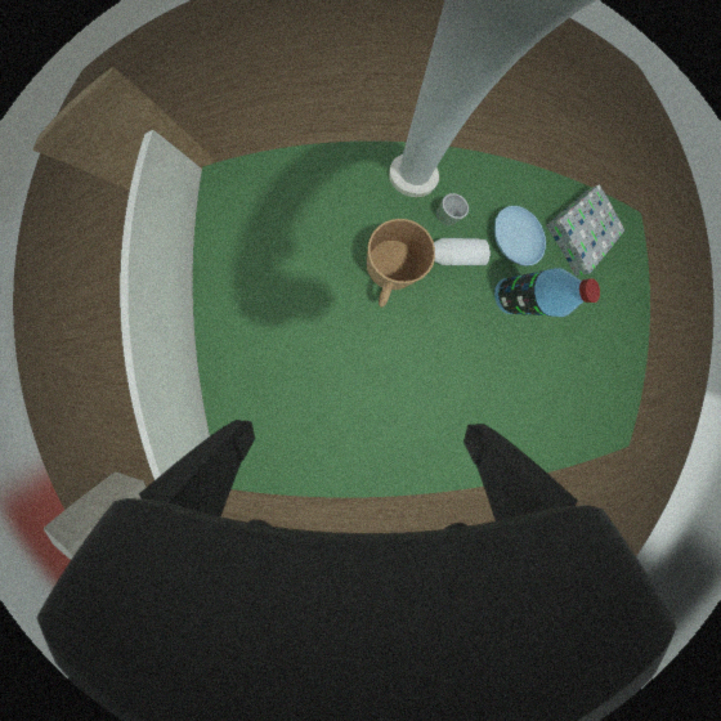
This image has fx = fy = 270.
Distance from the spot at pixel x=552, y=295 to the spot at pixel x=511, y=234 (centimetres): 20.6
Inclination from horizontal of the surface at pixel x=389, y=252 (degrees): 0
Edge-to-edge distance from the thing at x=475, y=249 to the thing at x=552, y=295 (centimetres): 4.7
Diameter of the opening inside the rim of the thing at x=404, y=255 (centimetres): 8.6
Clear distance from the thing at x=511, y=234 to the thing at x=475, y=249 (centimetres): 2.8
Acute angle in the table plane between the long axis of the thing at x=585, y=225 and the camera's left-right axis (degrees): 39
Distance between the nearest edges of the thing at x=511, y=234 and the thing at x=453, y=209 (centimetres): 6.2
